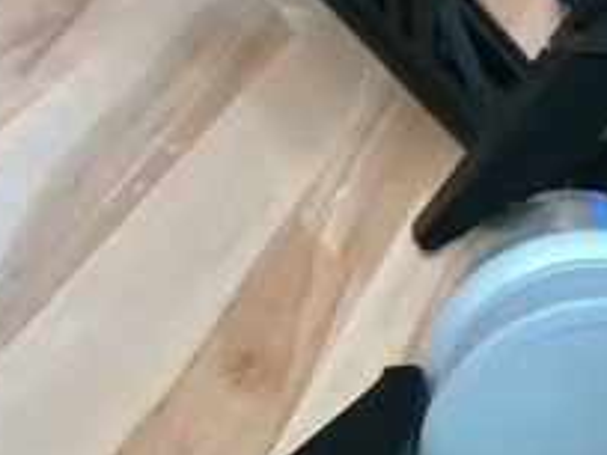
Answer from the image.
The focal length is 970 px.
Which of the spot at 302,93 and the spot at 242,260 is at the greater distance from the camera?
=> The spot at 302,93 is further.
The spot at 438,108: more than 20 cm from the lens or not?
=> yes
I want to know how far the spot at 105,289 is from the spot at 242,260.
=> It comes to 5.5 cm.
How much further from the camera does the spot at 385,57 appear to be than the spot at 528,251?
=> 36.1 cm, approximately.
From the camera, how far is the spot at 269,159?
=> Its depth is about 39.8 cm.
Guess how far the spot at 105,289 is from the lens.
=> It's 33.0 cm away.
